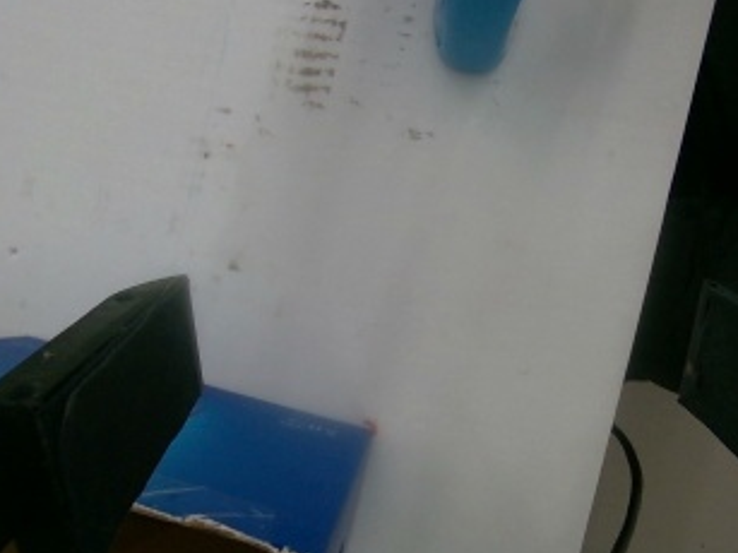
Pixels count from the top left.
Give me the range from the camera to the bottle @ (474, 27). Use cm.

Around 27.1 cm.

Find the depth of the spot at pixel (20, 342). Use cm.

Maybe 33.7 cm.

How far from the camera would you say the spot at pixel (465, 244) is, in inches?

Roughly 12.9 in.

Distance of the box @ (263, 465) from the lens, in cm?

Maybe 23.9 cm.

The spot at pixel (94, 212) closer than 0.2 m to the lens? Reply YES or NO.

NO

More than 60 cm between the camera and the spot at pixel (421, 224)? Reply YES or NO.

NO

